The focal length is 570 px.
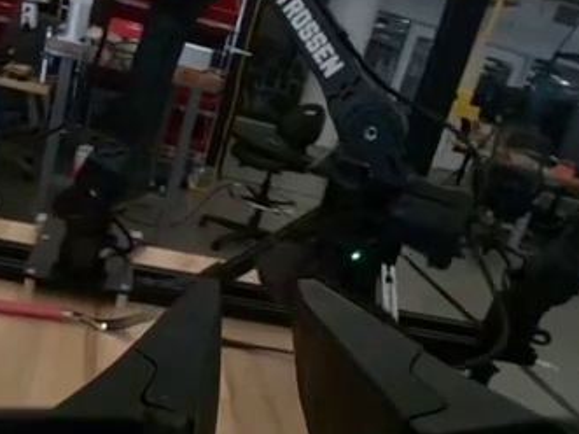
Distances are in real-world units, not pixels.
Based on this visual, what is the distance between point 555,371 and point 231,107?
7.548 feet

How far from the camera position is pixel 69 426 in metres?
0.034

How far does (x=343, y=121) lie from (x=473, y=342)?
1.402 feet

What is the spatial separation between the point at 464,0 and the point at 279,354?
441mm

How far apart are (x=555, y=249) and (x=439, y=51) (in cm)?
32.9

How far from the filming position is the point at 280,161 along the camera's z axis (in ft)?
10.952

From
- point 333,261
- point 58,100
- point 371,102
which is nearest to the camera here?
point 371,102

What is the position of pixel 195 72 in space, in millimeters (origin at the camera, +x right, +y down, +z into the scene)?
(-461, -699, 2702)

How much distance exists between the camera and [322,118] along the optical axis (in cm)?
338.6

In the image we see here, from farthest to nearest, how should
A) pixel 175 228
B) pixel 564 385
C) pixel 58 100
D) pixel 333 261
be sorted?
1. pixel 175 228
2. pixel 564 385
3. pixel 58 100
4. pixel 333 261

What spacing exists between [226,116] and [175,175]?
1.825 feet

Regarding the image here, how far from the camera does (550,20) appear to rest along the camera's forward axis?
16.600 ft

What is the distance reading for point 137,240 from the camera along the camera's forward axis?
2.370ft

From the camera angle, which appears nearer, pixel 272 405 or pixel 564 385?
pixel 272 405

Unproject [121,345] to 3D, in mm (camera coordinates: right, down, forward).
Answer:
(-174, 133, 571)

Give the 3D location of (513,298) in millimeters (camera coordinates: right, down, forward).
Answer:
(302, 111, 818)

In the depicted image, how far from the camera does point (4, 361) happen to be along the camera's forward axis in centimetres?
48.7

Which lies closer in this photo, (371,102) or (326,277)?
(371,102)

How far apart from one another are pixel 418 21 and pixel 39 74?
3.706m

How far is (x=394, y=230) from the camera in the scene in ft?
1.826

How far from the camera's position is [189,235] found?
10.785 ft

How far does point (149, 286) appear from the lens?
2.181ft

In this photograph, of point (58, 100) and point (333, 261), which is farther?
point (58, 100)
